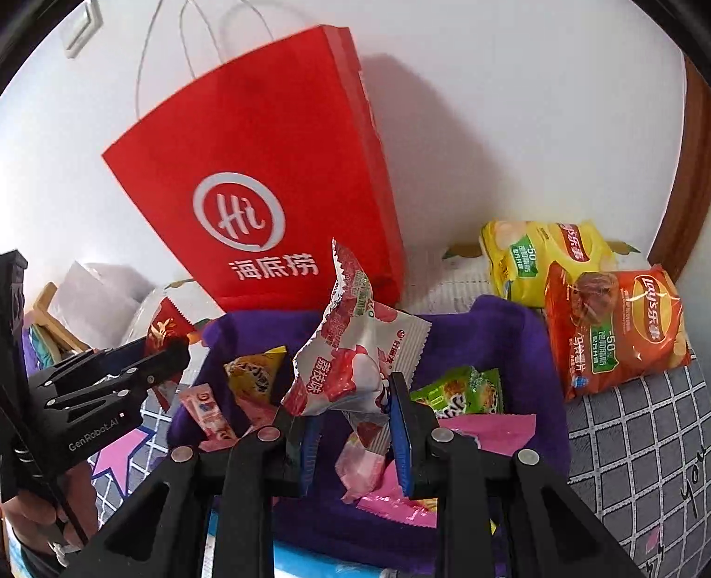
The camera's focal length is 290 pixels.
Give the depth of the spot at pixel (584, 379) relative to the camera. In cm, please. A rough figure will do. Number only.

17

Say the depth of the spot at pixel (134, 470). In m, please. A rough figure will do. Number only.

0.23

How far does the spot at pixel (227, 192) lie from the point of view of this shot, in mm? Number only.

200

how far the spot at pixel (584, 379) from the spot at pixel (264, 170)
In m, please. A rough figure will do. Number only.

0.30

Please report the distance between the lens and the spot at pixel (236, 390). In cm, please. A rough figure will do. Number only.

22

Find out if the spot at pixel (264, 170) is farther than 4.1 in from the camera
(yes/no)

Yes.

